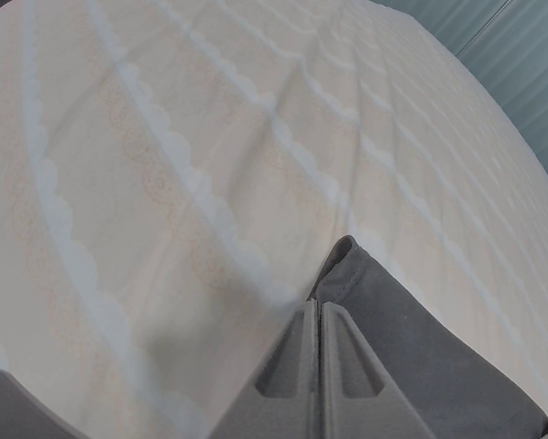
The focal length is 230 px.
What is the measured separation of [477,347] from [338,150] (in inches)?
8.78

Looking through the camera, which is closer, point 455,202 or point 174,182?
point 174,182

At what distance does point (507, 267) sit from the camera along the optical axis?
203mm

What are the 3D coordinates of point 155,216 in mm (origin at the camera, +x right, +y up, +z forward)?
(-64, 0, 121)

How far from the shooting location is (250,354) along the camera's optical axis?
0.362 ft

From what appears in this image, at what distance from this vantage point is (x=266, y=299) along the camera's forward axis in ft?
0.404

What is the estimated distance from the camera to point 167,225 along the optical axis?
0.398 ft

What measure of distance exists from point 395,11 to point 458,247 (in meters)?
1.022

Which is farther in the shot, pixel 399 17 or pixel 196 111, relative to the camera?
pixel 399 17

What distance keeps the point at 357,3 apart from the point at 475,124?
46.7 cm

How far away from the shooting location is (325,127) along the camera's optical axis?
184mm

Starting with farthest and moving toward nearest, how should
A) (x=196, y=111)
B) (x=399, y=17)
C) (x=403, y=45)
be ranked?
(x=399, y=17)
(x=403, y=45)
(x=196, y=111)

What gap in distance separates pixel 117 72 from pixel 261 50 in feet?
0.466

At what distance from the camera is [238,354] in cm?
10.9

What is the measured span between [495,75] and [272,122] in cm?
148.0

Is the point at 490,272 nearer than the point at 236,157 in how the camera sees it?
No

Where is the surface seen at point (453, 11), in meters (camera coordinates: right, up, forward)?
(0.936, 1.127, 0.689)

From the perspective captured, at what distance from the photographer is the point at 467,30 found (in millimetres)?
699

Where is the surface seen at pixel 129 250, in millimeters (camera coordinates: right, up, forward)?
(-74, -17, 111)

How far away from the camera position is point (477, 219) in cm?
21.3

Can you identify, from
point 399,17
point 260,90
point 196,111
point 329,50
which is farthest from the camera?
point 399,17

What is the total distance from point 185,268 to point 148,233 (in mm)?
27

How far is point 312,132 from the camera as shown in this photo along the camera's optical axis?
0.177m
